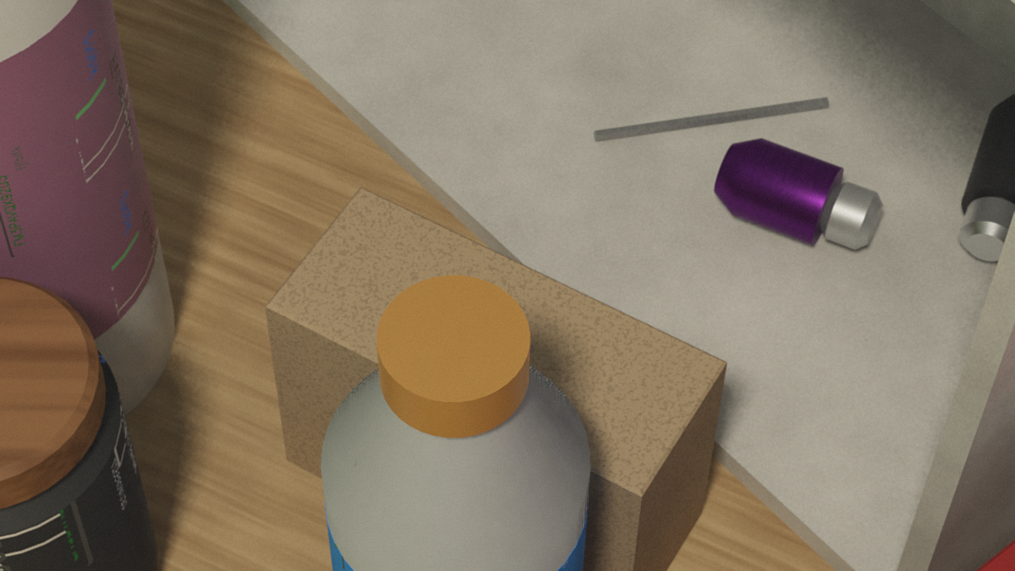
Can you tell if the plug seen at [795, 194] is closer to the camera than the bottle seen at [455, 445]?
No.
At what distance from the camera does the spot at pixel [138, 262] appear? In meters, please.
0.555 m.
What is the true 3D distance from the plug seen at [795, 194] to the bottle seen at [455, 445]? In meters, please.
0.200 m.
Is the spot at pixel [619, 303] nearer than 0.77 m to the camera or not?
Yes.
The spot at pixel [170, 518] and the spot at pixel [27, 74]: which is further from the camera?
The spot at pixel [170, 518].
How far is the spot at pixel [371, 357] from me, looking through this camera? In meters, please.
0.513 m.
